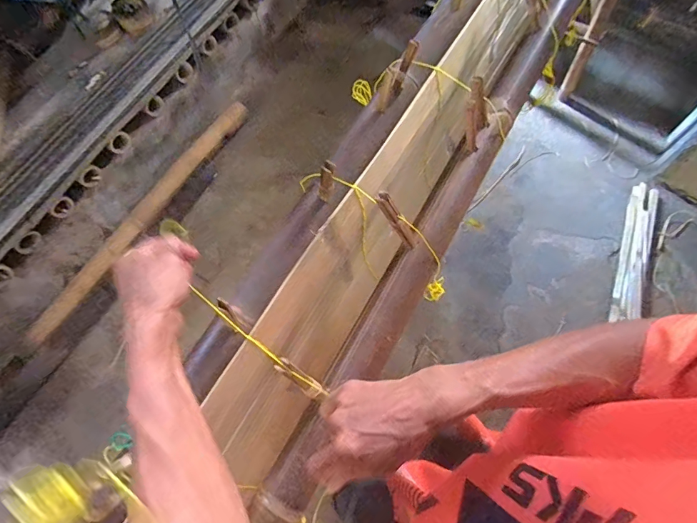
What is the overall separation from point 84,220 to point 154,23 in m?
0.64

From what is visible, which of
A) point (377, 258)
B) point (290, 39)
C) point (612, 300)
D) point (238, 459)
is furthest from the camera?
point (290, 39)

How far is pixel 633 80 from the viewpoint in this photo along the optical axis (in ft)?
5.11

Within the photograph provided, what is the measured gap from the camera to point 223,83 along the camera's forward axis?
147.8 cm

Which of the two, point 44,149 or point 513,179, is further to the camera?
point 513,179

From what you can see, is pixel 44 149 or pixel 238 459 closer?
pixel 238 459

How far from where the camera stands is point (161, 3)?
1.20m

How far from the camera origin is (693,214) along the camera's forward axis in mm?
1317

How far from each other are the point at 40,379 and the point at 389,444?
1423mm

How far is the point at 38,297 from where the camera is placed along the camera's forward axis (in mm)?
1291

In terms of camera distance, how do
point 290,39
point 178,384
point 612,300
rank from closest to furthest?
point 178,384
point 612,300
point 290,39

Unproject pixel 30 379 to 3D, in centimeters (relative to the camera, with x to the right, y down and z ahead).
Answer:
(-98.6, 36.5, 127.0)

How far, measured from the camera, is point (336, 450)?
29.8cm

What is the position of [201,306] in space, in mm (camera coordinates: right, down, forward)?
(-445, 136, 1231)

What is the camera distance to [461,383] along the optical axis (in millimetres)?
311

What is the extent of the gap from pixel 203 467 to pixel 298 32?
1.80m

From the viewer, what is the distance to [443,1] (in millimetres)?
595

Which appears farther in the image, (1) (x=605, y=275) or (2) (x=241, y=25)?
(2) (x=241, y=25)

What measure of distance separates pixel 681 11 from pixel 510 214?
78.2 cm

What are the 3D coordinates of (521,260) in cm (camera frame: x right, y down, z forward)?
(58.5, -0.3, 134.3)

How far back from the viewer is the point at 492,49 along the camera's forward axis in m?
0.69

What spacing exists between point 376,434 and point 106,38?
1322 millimetres

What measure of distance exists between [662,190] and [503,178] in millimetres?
542
